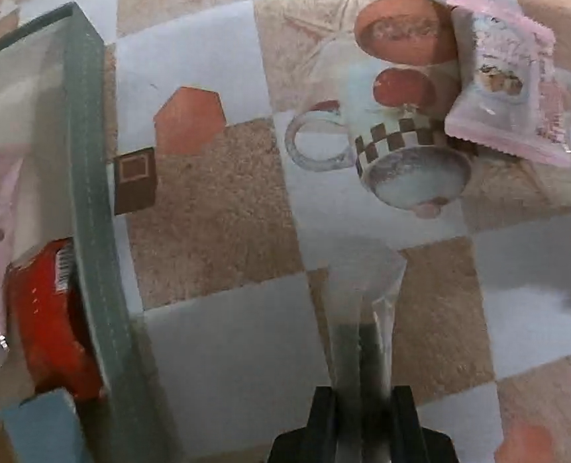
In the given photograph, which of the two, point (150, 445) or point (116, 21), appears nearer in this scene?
point (150, 445)

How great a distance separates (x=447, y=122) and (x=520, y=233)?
0.186 ft

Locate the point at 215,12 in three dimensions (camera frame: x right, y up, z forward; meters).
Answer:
(-0.036, 0.103, 0.170)

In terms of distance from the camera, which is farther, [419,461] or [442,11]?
[442,11]

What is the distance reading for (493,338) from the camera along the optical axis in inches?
5.70

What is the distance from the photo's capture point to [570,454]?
0.134m

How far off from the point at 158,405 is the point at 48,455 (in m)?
0.052

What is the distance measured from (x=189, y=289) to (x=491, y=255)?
12.1 centimetres

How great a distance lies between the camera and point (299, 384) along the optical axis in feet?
0.484

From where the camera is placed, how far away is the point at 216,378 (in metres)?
0.150

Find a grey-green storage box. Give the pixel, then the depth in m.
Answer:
(89, 164), 0.143 m

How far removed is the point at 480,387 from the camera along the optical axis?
143 millimetres

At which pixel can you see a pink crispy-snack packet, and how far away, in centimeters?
(506,88), 13.8 centimeters

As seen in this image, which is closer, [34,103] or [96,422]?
[96,422]

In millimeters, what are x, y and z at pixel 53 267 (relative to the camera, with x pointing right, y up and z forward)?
(-85, -9, 131)

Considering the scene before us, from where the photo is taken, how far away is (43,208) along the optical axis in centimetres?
16.0

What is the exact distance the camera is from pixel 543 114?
0.139 m

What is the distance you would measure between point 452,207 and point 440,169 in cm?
1.6

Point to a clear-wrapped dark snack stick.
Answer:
(363, 329)

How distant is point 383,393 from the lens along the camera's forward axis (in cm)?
10.5
